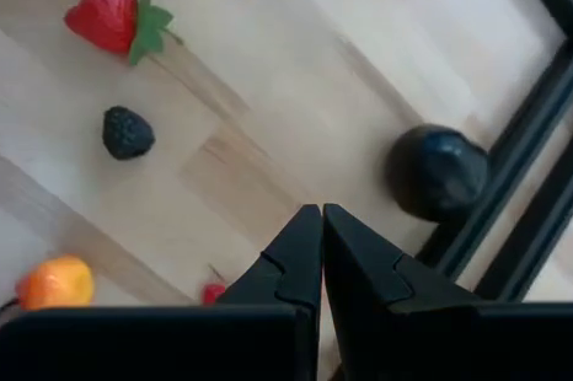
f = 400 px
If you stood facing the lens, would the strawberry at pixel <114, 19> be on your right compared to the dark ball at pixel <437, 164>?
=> yes
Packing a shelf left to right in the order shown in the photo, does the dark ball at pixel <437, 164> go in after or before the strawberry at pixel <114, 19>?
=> after
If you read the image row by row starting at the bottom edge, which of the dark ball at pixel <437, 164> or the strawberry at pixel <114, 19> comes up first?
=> the dark ball
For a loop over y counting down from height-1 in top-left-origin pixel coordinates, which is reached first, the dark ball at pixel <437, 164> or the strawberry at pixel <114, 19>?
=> the dark ball
